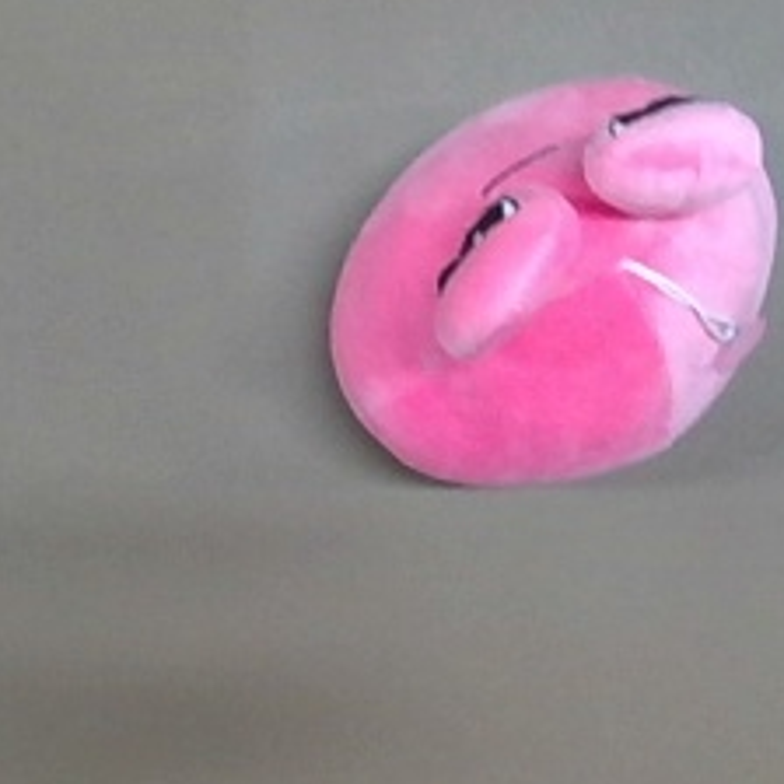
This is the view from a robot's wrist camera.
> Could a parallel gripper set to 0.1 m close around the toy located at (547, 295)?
no
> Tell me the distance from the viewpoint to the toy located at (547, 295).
48.1 cm
